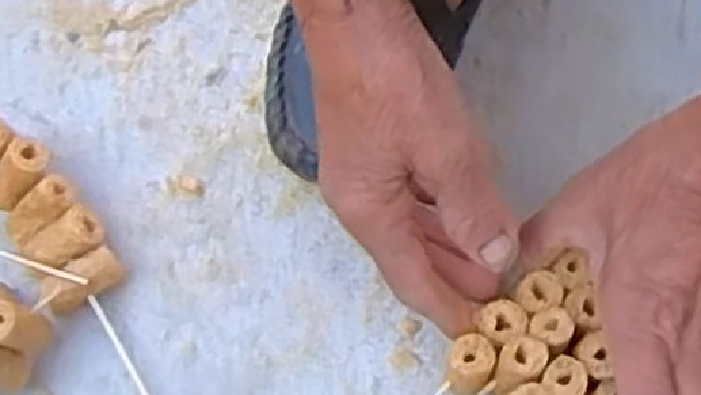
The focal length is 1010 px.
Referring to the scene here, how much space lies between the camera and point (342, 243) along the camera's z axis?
477 millimetres

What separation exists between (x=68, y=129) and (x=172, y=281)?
0.099 metres

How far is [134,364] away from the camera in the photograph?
46.4 cm

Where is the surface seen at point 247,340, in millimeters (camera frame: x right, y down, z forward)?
(-47, 65, 464)

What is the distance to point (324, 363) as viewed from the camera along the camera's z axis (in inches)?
17.97

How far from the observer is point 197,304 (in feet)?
1.549

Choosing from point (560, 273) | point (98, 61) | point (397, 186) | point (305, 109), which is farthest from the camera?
point (98, 61)

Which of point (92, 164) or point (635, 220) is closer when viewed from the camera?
point (635, 220)

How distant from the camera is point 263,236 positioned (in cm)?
48.2

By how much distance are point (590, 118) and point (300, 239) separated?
0.154 m

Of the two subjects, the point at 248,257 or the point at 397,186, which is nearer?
the point at 397,186

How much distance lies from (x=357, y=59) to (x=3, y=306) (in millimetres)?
188

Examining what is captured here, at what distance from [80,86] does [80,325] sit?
126 mm

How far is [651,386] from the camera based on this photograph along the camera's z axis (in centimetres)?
37.4

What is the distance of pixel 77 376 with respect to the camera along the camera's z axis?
0.462 meters

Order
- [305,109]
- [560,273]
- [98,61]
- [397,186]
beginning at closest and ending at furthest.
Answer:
[397,186]
[560,273]
[305,109]
[98,61]

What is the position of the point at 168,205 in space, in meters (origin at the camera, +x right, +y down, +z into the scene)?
(-0.087, 0.004, 0.492)

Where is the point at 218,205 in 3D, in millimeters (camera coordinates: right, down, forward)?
(-63, 4, 490)

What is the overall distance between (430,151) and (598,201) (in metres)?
0.076

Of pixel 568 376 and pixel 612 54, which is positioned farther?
pixel 612 54

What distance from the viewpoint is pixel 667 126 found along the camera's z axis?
1.245ft

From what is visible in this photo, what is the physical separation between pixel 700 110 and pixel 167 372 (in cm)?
25.6

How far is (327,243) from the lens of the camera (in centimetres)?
47.8
